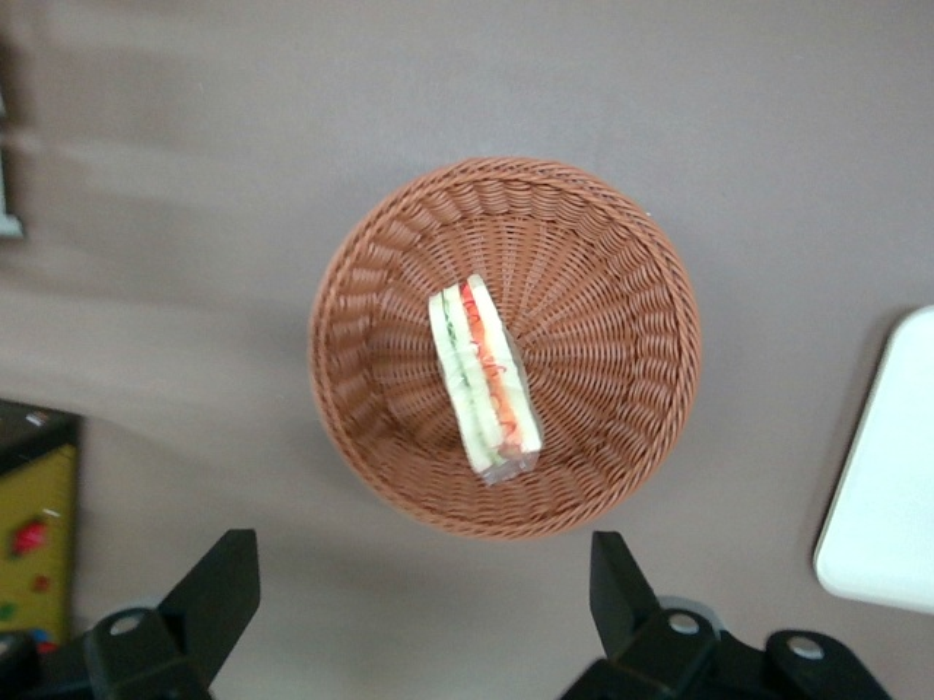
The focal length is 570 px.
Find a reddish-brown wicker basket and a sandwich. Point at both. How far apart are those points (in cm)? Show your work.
Reddish-brown wicker basket: at (628, 277), depth ≈ 44.3 cm
Sandwich: at (485, 382), depth ≈ 38.5 cm
Offset across the image ≈ 13.9 cm
Depth offset = 44.3 − 38.5 = 5.8 cm
Distance = √(offset across the image² + depth offset²) = √(13.9² + 5.8²) = 15.1 cm
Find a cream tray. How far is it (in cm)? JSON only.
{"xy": [888, 481], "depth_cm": 49.5}
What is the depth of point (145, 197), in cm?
45.8
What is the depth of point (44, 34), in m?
0.434
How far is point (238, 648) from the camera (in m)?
0.541
